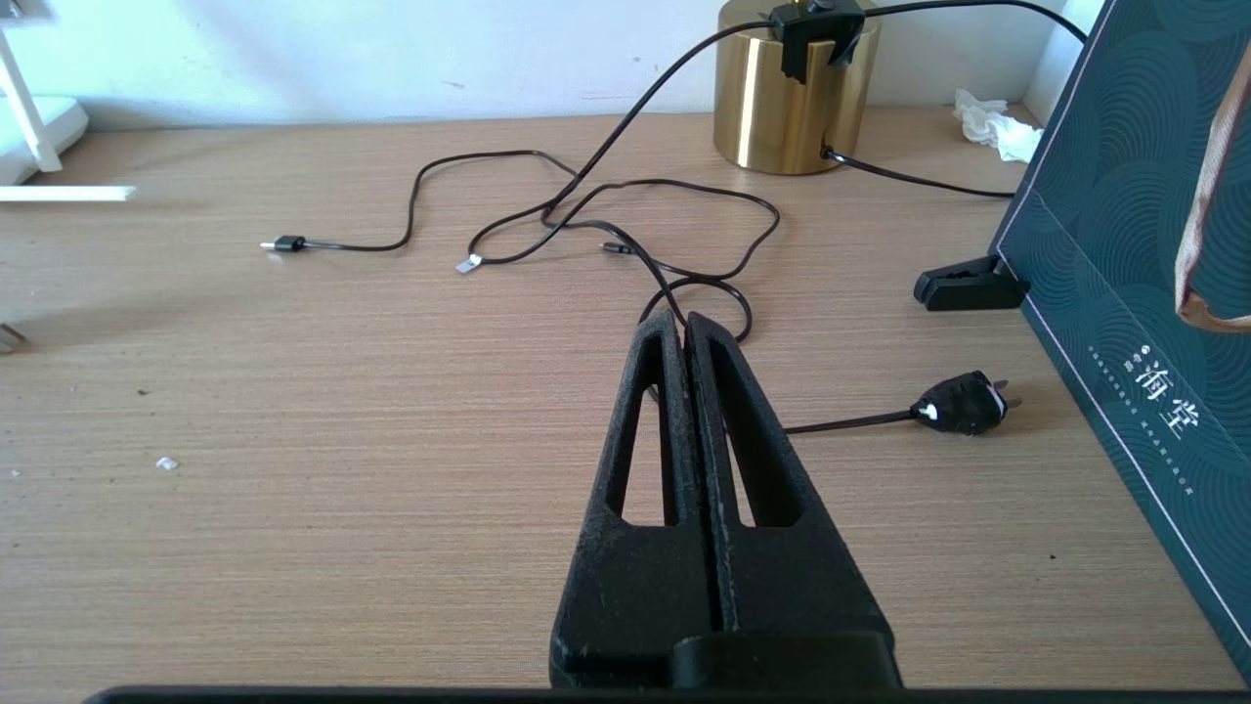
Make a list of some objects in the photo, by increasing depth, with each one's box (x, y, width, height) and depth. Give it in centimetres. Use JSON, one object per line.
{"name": "brown paper handle", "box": [1175, 42, 76, 290], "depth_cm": 25.9}
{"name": "dark green box", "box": [991, 0, 260, 682], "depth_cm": 33.4}
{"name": "black power plug", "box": [910, 371, 110, 65], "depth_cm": 33.5}
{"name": "black clip", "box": [914, 256, 116, 55], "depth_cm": 39.0}
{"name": "gold metal cylinder", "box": [713, 0, 167, 174], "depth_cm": 47.9}
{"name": "white crumpled tissue", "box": [953, 89, 88, 74], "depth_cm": 51.9}

